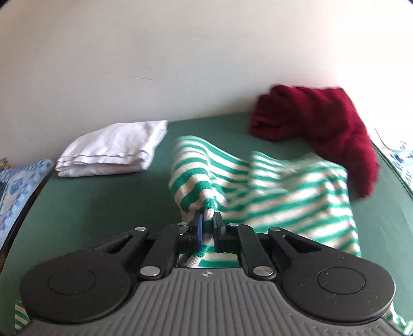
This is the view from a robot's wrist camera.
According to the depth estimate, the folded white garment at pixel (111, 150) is 34.1 cm from the camera.
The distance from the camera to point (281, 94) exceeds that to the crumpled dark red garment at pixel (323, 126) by 6.5 cm.
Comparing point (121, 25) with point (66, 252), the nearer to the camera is point (66, 252).
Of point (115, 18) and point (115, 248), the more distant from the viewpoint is point (115, 18).
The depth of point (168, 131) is 43.1 cm.
